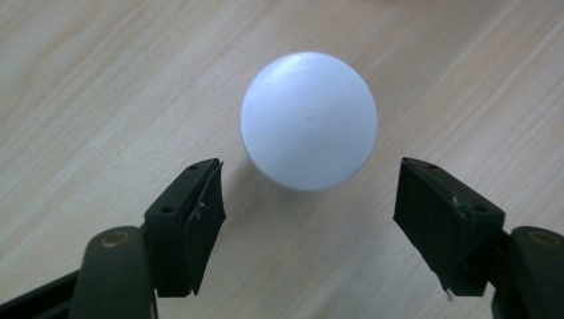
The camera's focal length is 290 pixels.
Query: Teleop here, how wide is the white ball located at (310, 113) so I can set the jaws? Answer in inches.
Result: Around 1.6 inches, I'd say.
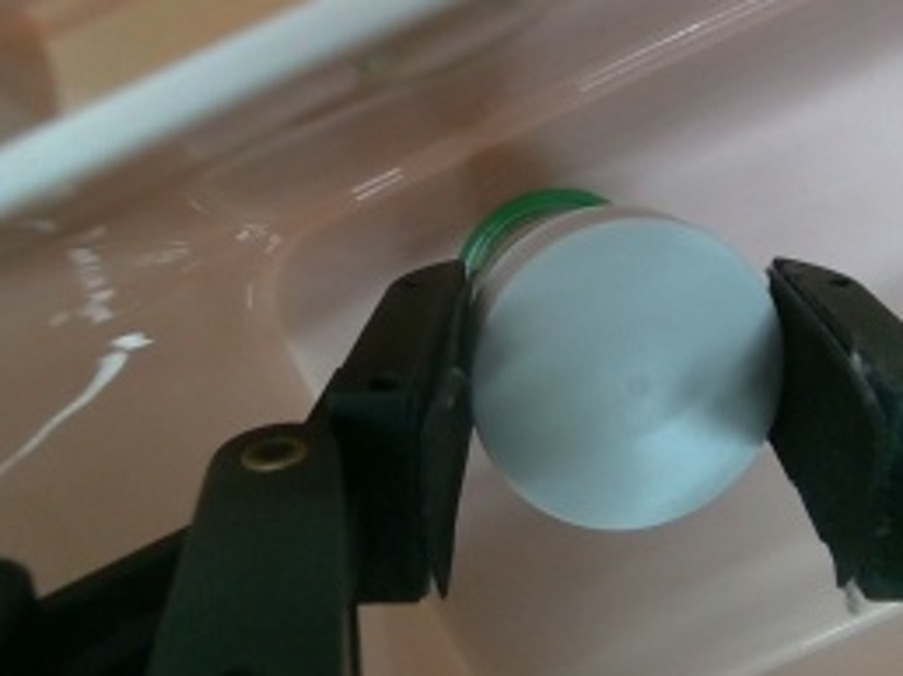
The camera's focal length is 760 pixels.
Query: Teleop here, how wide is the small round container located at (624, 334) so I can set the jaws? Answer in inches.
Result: Around 1.5 inches, I'd say.
